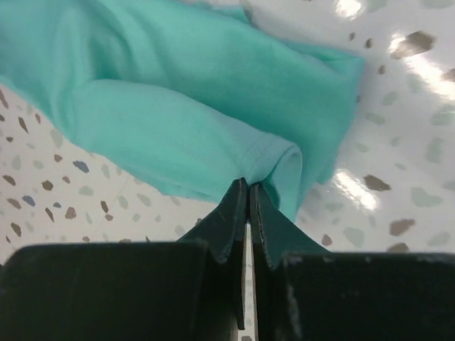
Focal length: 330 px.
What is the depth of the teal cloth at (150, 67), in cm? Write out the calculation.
Real size: about 12.0 cm
Opposite edges: (105, 156), (183, 3)
Size in the image = sqrt((183 - 105)^2 + (156 - 3)^2) = 172 px
Depth = focal length * real size / size in the image = 330 * 12.0 / 172 = 23.0 cm
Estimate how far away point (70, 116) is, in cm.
26.1
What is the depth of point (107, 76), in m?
0.250
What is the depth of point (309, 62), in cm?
21.2
